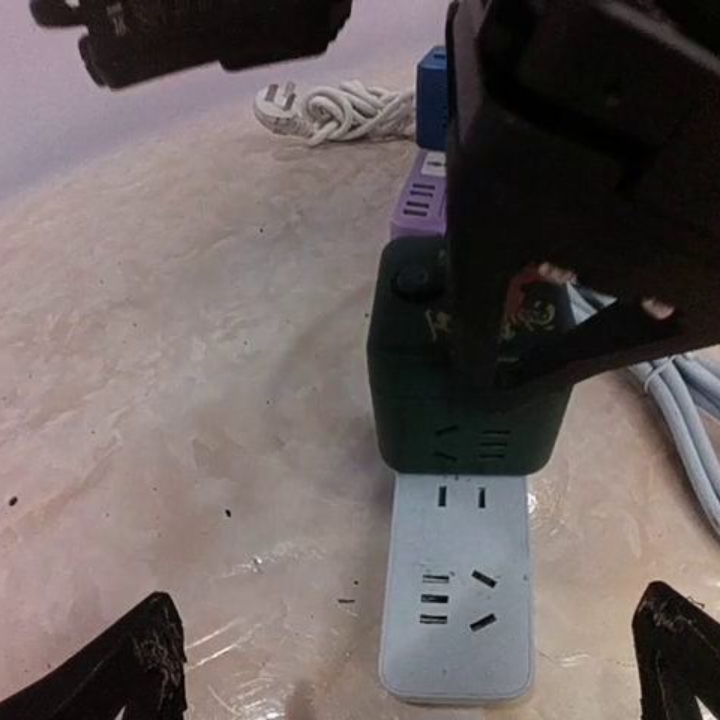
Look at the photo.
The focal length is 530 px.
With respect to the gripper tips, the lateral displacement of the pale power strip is 1.5 centimeters right.
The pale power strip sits 13.9 centimeters from the camera.
